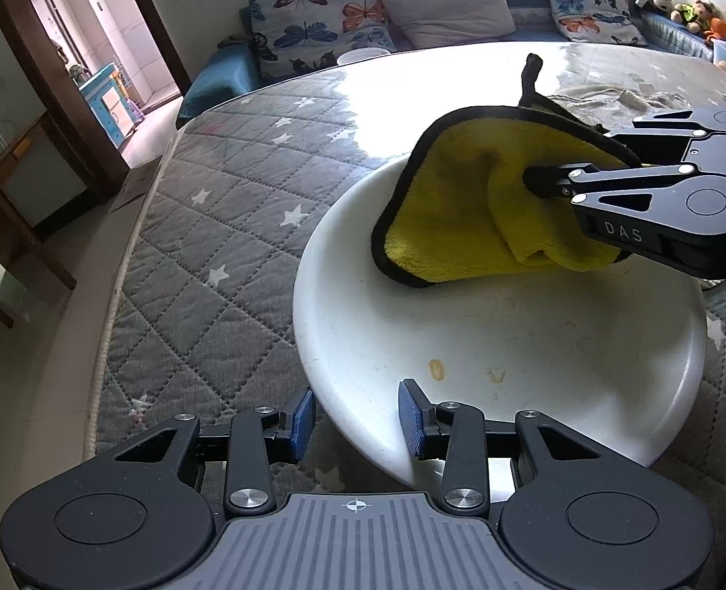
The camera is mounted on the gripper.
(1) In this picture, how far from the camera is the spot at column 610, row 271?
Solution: About 17.3 centimetres
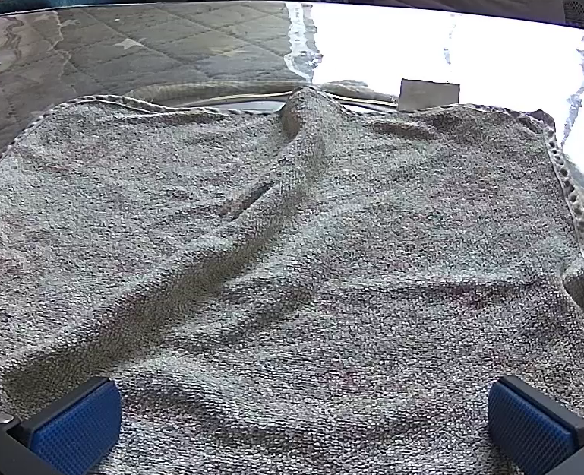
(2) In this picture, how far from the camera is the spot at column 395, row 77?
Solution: About 34.0 centimetres
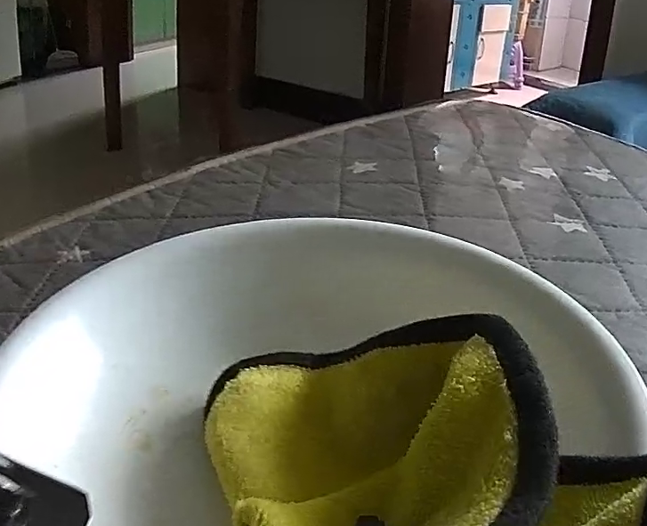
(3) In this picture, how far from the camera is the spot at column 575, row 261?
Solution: About 36.8 centimetres
